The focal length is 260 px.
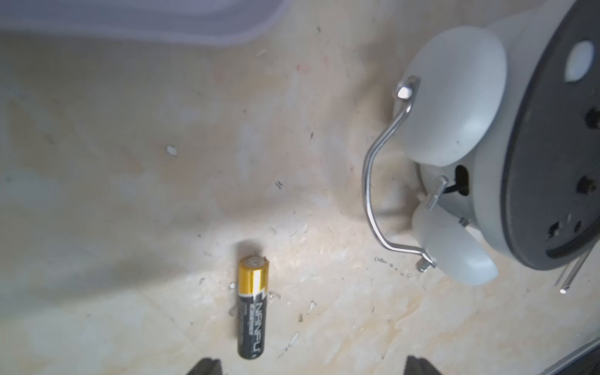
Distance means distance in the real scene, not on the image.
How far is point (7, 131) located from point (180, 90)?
2.07 inches

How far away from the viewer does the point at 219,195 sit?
0.112 m

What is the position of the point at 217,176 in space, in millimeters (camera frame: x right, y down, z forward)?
(-34, -4, 110)

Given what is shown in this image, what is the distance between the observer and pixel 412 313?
17.5 centimetres

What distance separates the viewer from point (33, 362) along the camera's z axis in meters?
0.101

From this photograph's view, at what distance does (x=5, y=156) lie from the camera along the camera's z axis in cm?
8.6

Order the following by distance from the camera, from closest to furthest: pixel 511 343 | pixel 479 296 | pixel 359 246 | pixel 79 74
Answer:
pixel 79 74 → pixel 359 246 → pixel 479 296 → pixel 511 343

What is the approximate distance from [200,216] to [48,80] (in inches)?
2.41

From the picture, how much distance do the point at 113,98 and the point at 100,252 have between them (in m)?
0.054

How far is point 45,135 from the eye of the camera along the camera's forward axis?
0.289ft

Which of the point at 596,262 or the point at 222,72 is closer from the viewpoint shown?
the point at 222,72

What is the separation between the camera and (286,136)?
0.381 feet

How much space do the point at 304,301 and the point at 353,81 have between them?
0.108 m

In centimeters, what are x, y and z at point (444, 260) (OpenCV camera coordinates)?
(6.8, 3.2, 11.8)

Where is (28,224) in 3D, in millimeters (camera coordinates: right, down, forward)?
(-94, 12, 91)

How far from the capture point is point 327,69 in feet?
0.378

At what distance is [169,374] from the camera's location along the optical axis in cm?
12.2

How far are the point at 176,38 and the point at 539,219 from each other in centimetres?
14.7

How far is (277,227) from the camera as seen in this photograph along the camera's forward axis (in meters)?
0.125

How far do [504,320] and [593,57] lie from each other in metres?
0.221

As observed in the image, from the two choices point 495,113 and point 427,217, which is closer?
point 495,113

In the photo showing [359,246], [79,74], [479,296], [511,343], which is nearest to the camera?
[79,74]

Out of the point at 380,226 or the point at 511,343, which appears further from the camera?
the point at 511,343
